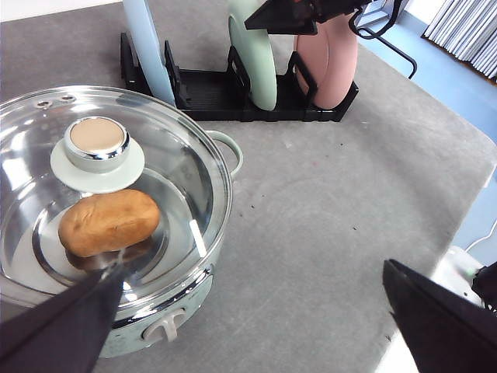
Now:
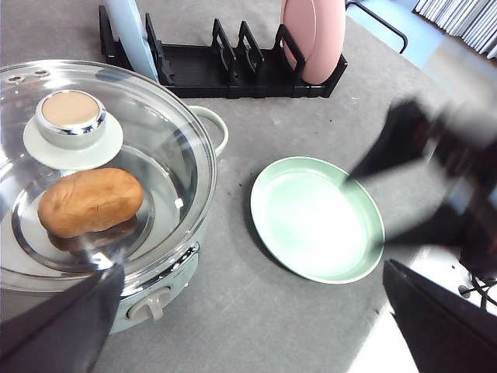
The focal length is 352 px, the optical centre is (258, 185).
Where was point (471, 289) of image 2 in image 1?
hidden
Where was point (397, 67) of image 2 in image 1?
[407, 92]
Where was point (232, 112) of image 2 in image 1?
[245, 135]
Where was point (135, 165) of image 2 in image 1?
[153, 187]
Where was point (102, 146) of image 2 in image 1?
[125, 170]
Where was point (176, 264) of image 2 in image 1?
[191, 286]
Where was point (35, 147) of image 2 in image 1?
[61, 170]
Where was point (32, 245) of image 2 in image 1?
[50, 263]
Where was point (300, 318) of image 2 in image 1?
[312, 343]
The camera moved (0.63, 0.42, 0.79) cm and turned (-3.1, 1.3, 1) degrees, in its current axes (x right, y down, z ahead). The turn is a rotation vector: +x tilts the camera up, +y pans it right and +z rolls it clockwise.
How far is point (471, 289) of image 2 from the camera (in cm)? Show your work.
In image 1: hidden, so can't triangulate
Depth: about 52.4 cm
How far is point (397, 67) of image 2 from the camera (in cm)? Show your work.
In image 1: (407, 92)
Lens distortion: small
Without the rotation = (407, 92) rotated by (3.1, -1.3, -1) degrees = (398, 70)
Disparity in y = 70 - 67 = 3 px, too small to triangulate
Depth: about 85.9 cm
